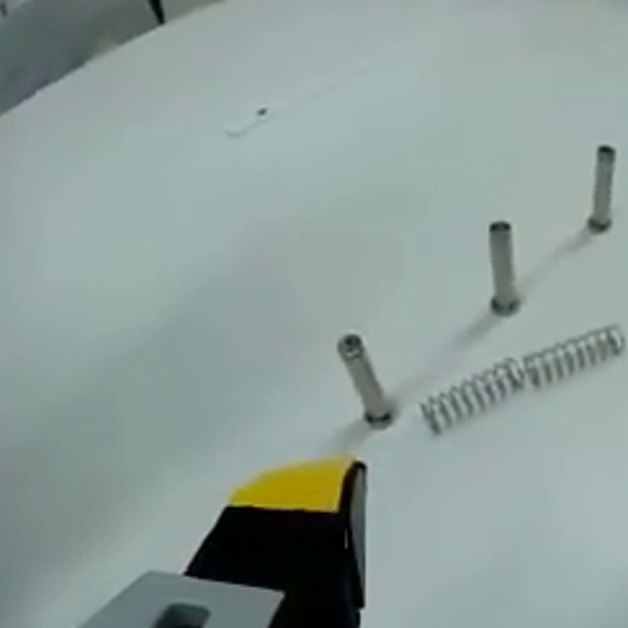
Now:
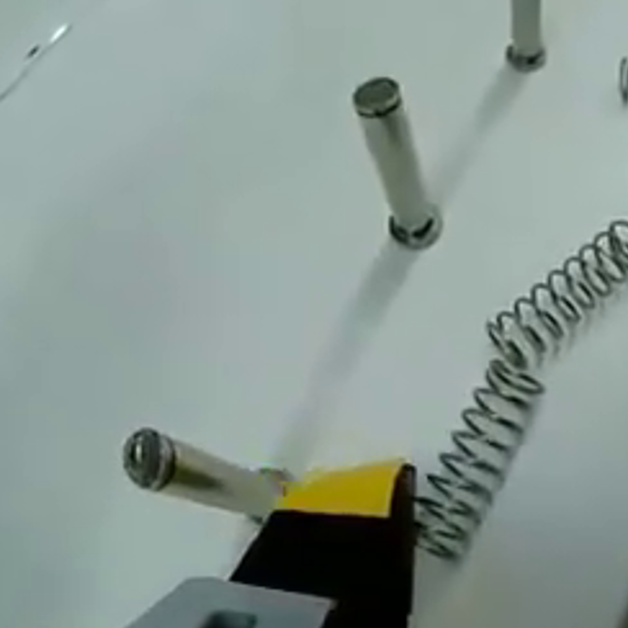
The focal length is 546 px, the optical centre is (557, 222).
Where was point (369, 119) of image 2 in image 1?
[494, 232]
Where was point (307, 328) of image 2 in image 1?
[429, 338]
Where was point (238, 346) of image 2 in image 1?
[386, 336]
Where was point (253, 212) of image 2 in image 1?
[414, 271]
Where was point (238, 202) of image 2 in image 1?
[406, 263]
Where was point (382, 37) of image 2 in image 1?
[516, 189]
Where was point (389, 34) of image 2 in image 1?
[521, 188]
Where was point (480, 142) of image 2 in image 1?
[554, 268]
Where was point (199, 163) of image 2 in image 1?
[385, 234]
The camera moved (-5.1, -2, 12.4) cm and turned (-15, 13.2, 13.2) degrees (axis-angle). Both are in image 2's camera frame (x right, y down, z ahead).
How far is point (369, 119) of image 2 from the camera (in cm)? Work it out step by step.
Match in image 1: (494, 232)
Lens distortion: too large to triangulate
Depth: about 12.1 cm
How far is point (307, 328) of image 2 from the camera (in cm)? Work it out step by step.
Match in image 1: (429, 338)
Lens distortion: too large to triangulate
Depth: about 14.8 cm
